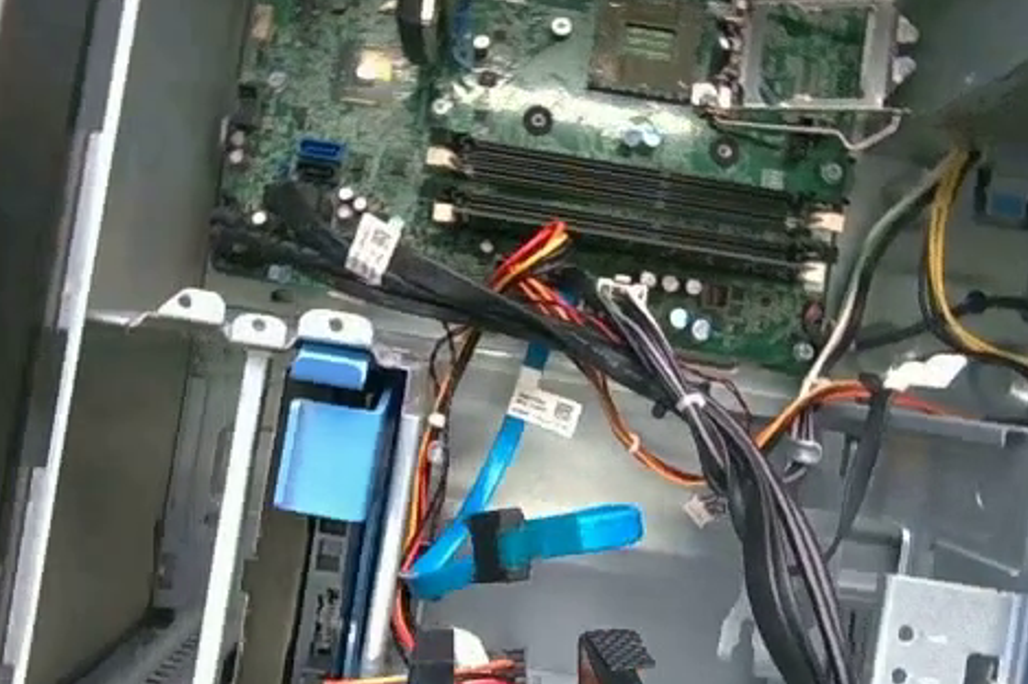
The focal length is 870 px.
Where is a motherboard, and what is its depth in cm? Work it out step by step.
Location: (606, 18)
Opposite edges: (241, 72), (889, 86)
Apparent size = √((889 - 241)² + (86 - 72)²) = 648 px
Actual size ≈ 24.9 cm
Distance from the camera = focal length · actual size / apparent size = 870 · 24.9 / 648 = 33.4 cm
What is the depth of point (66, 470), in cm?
25.1
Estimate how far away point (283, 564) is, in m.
0.210
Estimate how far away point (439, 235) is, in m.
0.346
